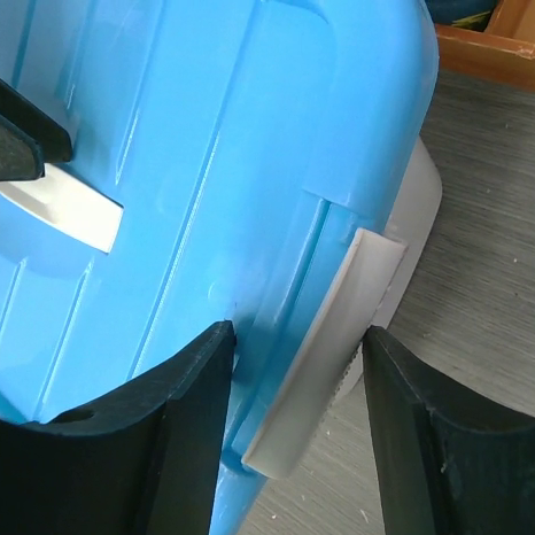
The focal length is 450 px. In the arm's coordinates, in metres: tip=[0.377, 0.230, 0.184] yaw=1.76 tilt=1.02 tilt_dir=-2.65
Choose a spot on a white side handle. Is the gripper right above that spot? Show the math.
White side handle: pixel (60, 200)
Going straight down, the gripper lands at: (298, 334)
Offset right in the image ~ -0.108 m
Offset up in the image ~ 0.056 m
Image right, in the arm's axes = (cos(yaw), sin(yaw)) = (cos(1.76), sin(1.76)) = (-0.188, 0.982)
Image up, in the arm's axes = (-sin(yaw), cos(yaw)) = (-0.982, -0.188)
Move = offset right * image right + offset up * image up = -0.108 * (-0.188, 0.982) + 0.056 * (-0.982, -0.188) = (-0.035, -0.117) m
Target = tip + move = (0.377, 0.230) + (-0.035, -0.117) = (0.342, 0.113) m
Length of the move = sqrt((-0.035)**2 + (-0.117)**2) = 0.122 m
Lined up (within 0.02 m)? 0.122 >= 0.02, so no
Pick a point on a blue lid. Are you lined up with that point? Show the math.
Blue lid: pixel (248, 126)
Going straight down, the gripper lands at: (298, 334)
Offset right in the image ~ -0.012 m
Offset up in the image ~ 0.070 m
Image right, in the arm's axes = (cos(yaw), sin(yaw)) = (cos(1.76), sin(1.76)) = (-0.188, 0.982)
Image up, in the arm's axes = (-sin(yaw), cos(yaw)) = (-0.982, -0.188)
Move = offset right * image right + offset up * image up = -0.012 * (-0.188, 0.982) + 0.070 * (-0.982, -0.188) = (-0.066, -0.025) m
Target = tip + move = (0.377, 0.230) + (-0.066, -0.025) = (0.311, 0.205) m
Length of the move = sqrt((-0.066)**2 + (-0.025)**2) = 0.071 m
Lined up (within 0.02 m)? 0.071 >= 0.02, so no
